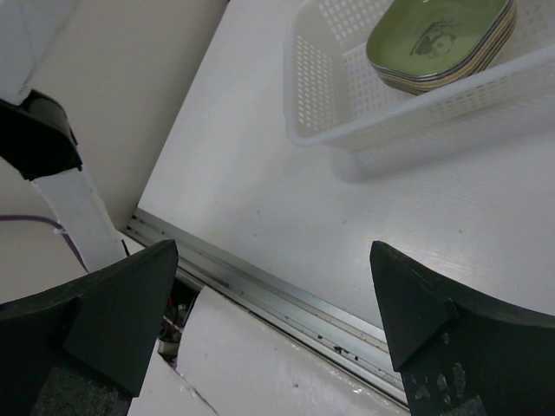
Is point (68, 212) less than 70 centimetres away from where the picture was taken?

yes

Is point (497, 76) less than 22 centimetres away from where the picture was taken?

no

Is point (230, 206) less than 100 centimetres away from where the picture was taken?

yes

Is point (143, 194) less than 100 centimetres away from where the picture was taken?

yes

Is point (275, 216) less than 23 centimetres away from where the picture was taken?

no

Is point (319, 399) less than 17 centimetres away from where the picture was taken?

no

